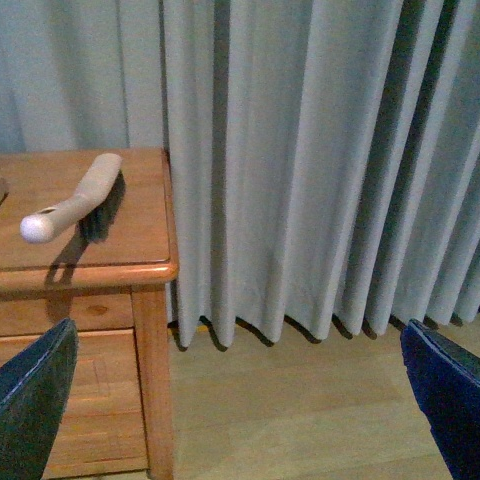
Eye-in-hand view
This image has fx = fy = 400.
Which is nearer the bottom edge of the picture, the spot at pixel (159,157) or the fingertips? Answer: The fingertips are nearer the bottom of the picture than the spot at pixel (159,157).
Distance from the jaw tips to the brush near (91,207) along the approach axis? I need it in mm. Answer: The brush near (91,207): 324 millimeters.
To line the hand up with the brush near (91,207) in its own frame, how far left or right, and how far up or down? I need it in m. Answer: You'd move 0.133 meters to the left and 0.114 meters down.
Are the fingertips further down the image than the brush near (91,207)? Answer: Yes.
